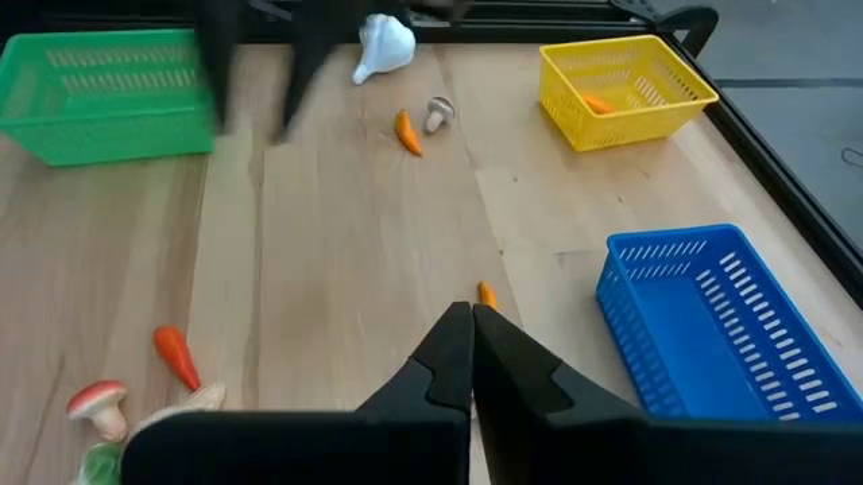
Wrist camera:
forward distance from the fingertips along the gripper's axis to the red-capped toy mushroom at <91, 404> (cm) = 9.7
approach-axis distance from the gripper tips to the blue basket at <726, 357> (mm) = 180
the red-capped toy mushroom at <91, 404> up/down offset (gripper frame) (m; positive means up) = -0.112
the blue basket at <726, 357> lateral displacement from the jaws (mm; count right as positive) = +209
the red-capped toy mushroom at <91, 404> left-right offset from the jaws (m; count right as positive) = -0.201
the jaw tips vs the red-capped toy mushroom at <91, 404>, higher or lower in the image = higher
